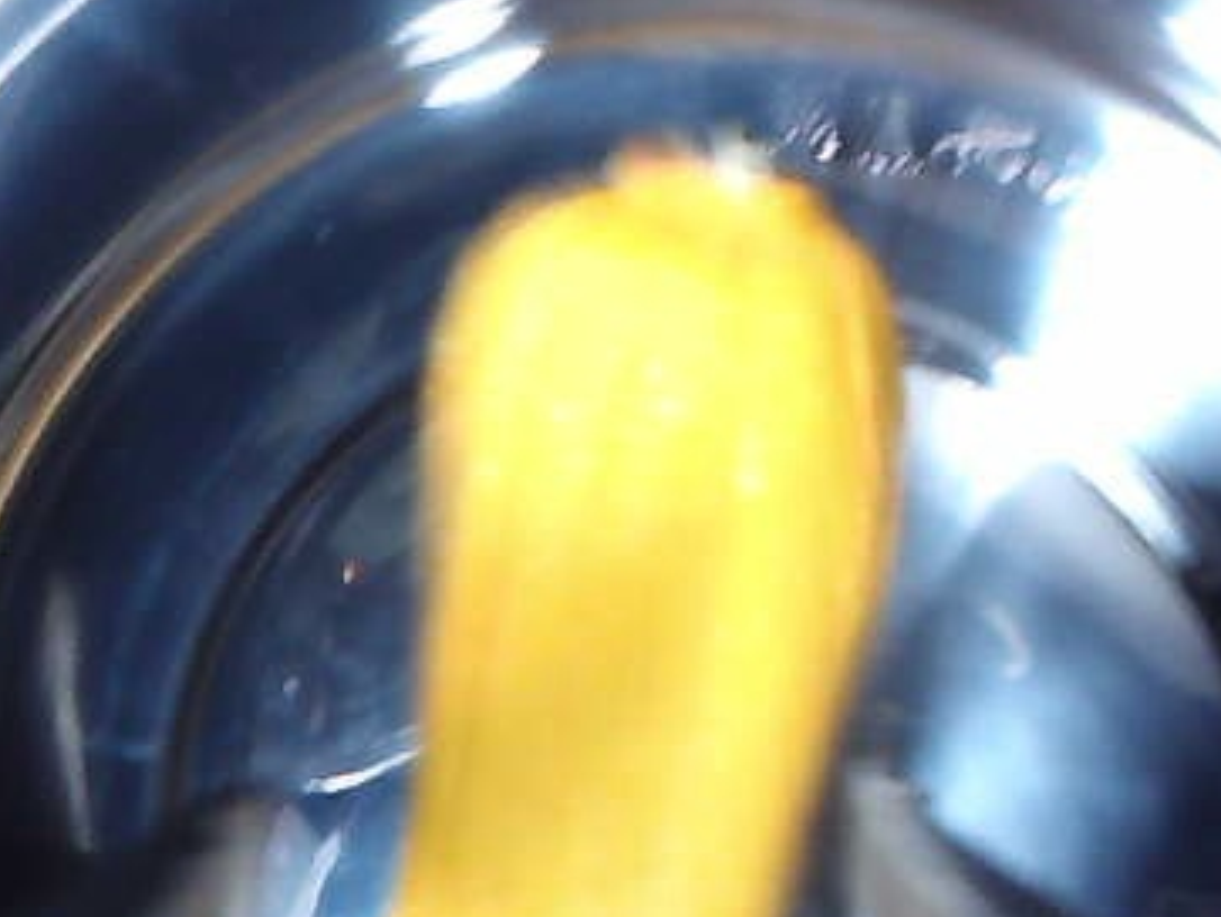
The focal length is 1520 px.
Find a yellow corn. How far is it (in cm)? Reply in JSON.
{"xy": [639, 699], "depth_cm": 12.4}
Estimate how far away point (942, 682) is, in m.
0.166
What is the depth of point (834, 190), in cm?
14.9
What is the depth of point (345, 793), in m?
0.174
